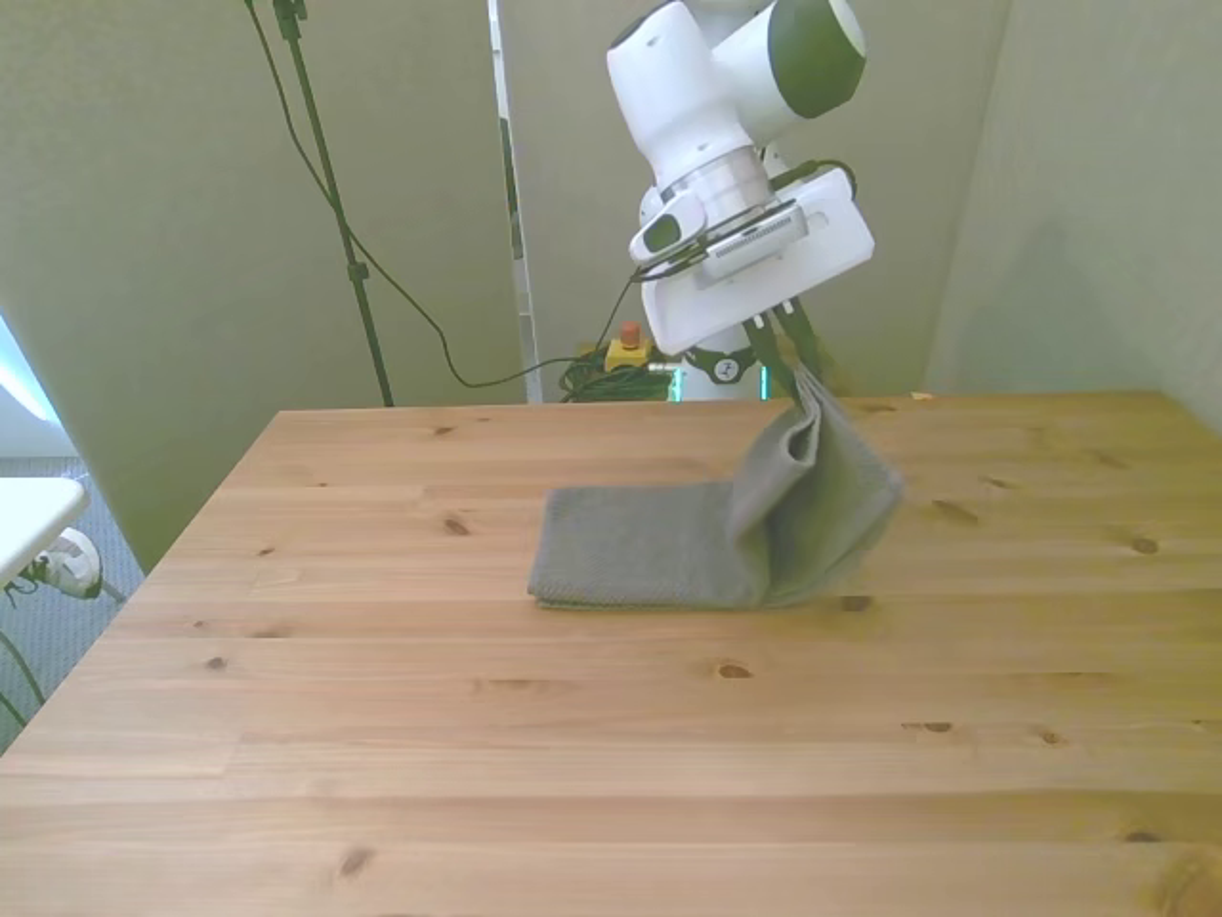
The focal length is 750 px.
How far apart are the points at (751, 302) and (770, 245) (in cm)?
4.9
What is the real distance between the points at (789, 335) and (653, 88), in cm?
22.4
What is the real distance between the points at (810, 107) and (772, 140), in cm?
4.9
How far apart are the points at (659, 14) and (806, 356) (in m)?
0.293
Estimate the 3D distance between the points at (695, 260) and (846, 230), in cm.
12.6
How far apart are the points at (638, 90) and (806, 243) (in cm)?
18.1
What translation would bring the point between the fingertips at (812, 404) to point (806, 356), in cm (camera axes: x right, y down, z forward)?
-1.0, -4.0, -1.9
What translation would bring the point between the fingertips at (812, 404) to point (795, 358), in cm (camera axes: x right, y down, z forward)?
-1.9, -3.8, -1.7
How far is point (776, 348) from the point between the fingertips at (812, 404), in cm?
6.2
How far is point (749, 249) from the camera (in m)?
0.627
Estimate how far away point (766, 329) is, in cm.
64.3
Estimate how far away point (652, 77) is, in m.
0.580
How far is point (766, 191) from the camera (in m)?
0.603
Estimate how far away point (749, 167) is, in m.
0.595
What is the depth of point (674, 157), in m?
0.597
